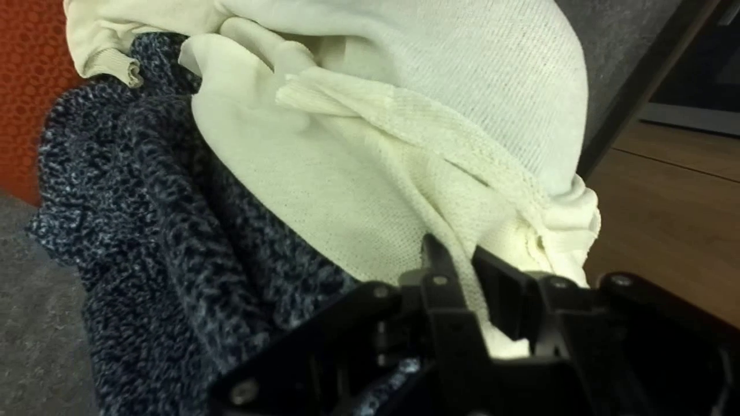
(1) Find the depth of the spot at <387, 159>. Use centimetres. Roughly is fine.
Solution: Somewhere near 20 cm.
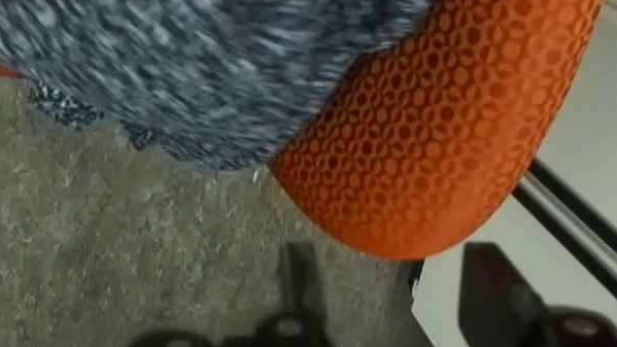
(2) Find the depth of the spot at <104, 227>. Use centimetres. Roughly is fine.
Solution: Somewhere near 168 cm.
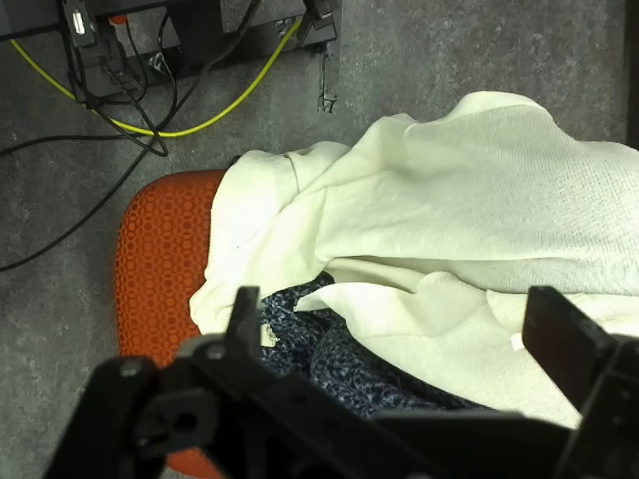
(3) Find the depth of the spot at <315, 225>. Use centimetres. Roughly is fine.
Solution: Somewhere near 69 cm.
